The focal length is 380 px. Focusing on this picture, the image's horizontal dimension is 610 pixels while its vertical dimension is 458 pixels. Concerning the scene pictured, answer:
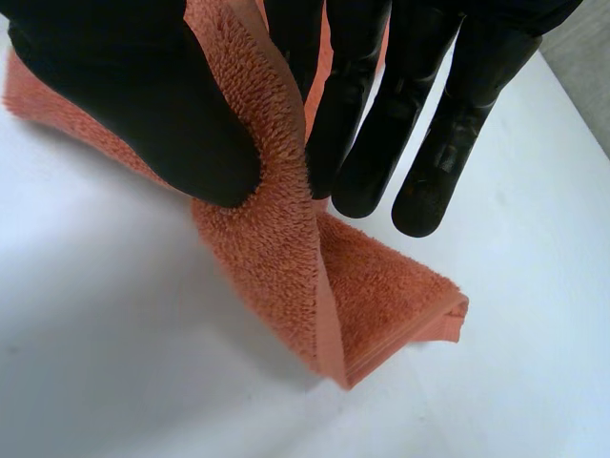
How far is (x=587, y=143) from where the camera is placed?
54.5cm

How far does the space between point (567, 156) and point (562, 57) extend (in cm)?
19.1

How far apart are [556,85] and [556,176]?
183mm

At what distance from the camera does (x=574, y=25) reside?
1.846 ft

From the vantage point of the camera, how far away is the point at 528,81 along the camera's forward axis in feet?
1.742

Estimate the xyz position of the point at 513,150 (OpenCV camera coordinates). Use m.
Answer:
(0.255, -0.091, 0.449)

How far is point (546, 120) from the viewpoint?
20.20 inches

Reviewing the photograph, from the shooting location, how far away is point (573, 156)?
515mm

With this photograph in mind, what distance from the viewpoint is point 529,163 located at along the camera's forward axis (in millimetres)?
457

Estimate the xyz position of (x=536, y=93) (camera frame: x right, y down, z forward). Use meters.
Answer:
(0.333, -0.189, 0.528)

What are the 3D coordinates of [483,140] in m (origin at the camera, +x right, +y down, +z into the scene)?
(0.208, -0.097, 0.426)

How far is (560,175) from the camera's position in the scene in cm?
48.5

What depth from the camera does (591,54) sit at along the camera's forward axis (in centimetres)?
55.4

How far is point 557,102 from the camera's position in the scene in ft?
1.801
